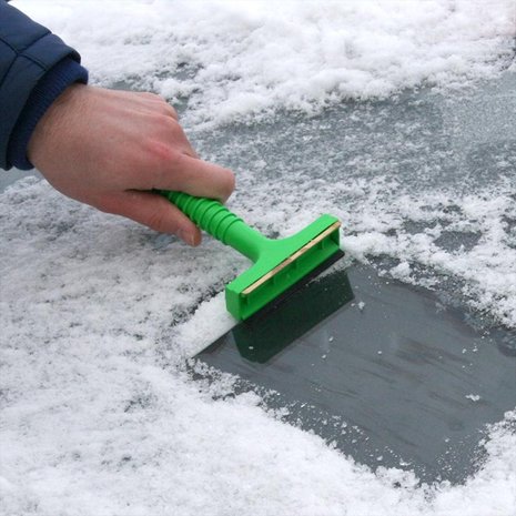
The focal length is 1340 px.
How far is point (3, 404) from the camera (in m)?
0.79
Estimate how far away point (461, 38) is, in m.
1.07
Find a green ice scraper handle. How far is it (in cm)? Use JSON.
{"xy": [220, 223], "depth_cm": 85.4}
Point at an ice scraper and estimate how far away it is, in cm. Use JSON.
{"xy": [263, 253], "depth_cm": 83.4}
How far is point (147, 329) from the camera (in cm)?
82.7
